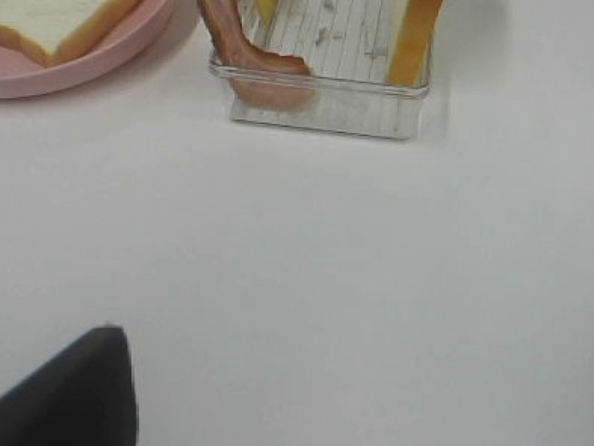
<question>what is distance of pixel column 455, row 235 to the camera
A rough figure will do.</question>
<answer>Approximately 43 cm</answer>
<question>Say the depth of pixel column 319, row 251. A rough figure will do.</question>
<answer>Approximately 42 cm</answer>
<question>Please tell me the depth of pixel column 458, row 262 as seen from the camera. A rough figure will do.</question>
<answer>Approximately 41 cm</answer>
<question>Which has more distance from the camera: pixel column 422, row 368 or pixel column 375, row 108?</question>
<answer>Pixel column 375, row 108</answer>
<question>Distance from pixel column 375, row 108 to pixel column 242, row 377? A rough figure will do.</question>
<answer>Approximately 18 cm</answer>
